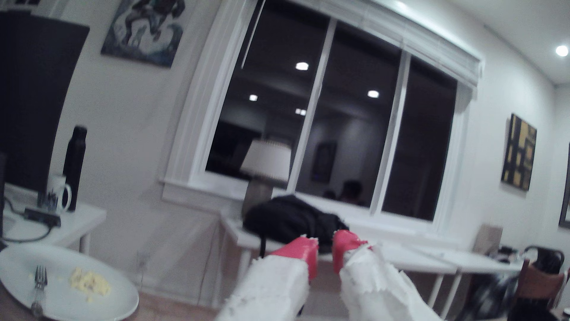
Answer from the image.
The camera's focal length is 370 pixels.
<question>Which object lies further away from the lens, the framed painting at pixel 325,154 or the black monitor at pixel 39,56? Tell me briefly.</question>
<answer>The framed painting.</answer>
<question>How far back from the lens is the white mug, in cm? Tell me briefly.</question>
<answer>Close to 90.3 cm.</answer>
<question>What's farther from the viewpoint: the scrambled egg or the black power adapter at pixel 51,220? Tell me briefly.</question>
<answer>I think the black power adapter.</answer>
